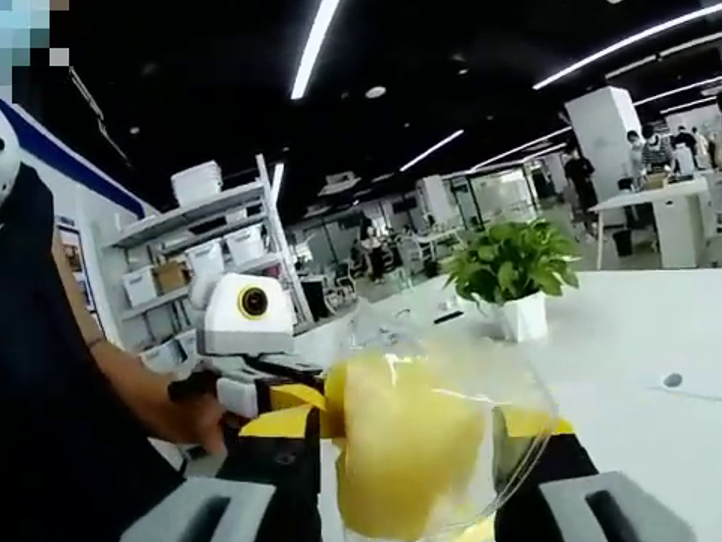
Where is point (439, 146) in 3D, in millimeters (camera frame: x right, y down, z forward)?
(1323, -2204, 5148)

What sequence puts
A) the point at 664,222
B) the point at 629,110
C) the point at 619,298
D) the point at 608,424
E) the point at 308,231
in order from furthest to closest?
the point at 308,231, the point at 629,110, the point at 664,222, the point at 619,298, the point at 608,424

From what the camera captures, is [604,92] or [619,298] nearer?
[619,298]

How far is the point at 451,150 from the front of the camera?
5.39 metres

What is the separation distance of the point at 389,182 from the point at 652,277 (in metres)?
5.50

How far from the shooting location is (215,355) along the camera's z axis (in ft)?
0.71

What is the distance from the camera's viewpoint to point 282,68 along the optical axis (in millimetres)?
2409

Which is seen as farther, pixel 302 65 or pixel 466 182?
pixel 466 182

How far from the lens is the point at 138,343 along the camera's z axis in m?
2.22

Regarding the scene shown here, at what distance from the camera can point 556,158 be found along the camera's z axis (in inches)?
182.14

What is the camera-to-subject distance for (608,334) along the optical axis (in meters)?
0.56

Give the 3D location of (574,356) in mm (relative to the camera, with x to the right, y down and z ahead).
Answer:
(457, 190, 557)

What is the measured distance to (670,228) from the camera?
1778 mm

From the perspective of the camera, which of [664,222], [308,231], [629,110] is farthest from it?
[308,231]

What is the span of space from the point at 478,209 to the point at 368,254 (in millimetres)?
2102

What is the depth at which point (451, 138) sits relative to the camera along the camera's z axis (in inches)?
196.38

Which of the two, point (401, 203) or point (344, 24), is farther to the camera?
point (401, 203)

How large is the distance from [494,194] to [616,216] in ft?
7.28

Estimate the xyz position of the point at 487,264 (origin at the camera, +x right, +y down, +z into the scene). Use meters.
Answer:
(0.298, -0.015, 0.710)

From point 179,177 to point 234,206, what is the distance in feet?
1.85

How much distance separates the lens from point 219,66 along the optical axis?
81.62 inches

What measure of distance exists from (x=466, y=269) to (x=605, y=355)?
0.40m

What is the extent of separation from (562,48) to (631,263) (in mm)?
2630
